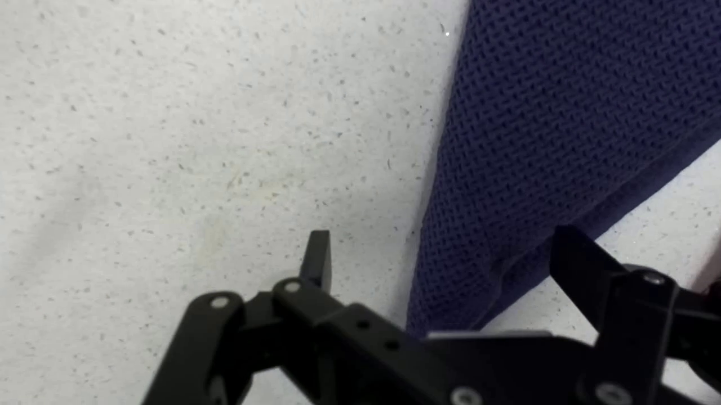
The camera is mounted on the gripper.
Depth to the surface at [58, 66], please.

6.8 inches

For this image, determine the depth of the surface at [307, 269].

5.1 inches

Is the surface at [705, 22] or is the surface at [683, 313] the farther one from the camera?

The surface at [705, 22]

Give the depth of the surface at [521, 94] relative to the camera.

6.6 inches

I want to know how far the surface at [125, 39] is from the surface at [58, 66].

1.2 inches

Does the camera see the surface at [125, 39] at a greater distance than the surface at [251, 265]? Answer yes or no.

No

